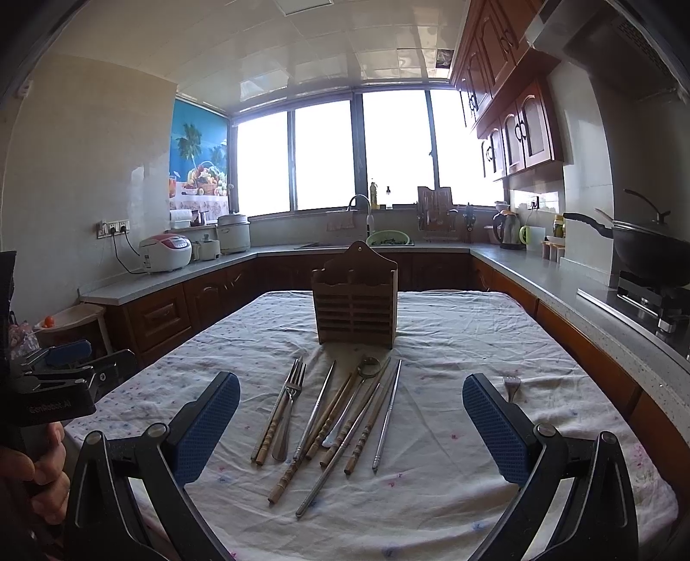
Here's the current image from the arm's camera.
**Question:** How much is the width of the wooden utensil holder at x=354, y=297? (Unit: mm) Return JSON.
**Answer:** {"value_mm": 154}

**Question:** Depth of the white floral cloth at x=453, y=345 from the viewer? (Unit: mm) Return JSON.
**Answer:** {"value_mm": 458}

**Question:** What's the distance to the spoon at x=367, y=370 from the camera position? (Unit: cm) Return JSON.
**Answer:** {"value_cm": 39.0}

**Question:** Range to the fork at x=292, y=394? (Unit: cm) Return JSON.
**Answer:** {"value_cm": 34.6}

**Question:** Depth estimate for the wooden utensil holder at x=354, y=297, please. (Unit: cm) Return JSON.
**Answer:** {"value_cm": 46.6}

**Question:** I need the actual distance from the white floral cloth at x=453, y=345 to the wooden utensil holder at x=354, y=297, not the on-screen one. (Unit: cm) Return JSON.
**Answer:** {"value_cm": 20.3}

